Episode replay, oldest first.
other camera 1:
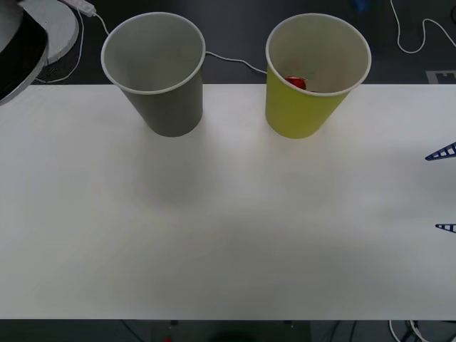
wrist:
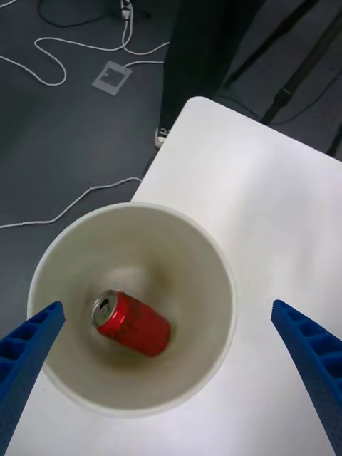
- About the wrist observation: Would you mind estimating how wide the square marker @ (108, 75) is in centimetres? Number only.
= 14.9
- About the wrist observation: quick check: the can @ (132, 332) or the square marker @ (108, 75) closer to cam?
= can
